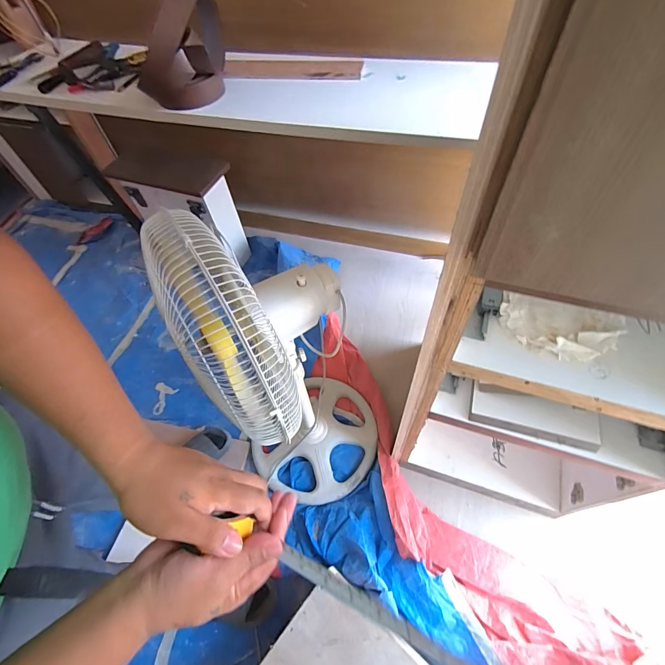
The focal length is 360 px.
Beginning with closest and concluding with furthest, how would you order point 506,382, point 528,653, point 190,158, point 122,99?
point 506,382, point 528,653, point 122,99, point 190,158

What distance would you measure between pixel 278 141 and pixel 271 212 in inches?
16.67

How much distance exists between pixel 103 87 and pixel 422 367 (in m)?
1.228

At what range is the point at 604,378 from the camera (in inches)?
20.66

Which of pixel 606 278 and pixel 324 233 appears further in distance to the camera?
pixel 324 233

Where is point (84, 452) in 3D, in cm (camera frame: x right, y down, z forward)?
(-20.8, 10.1, 30.1)

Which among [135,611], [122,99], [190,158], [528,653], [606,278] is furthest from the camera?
[190,158]

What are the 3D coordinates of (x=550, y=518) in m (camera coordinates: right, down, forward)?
(0.641, 0.544, 1.052)

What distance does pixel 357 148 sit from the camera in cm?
122.2

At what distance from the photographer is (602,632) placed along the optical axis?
2.943 feet

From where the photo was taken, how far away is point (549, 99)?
0.766 feet

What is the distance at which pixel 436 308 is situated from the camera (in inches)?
18.69

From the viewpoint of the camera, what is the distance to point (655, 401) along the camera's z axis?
0.506 m

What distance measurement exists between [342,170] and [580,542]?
4.661 ft

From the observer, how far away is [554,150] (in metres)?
0.255

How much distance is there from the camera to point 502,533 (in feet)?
3.344

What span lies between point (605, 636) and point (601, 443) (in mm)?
618

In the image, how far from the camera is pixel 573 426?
2.225 feet

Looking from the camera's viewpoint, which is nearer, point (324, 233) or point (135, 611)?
point (135, 611)

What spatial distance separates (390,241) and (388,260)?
84mm

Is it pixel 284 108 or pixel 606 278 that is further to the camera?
pixel 284 108

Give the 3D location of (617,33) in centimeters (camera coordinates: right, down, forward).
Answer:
(15.9, -16.6, 19.9)

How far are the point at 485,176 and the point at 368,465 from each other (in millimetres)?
972
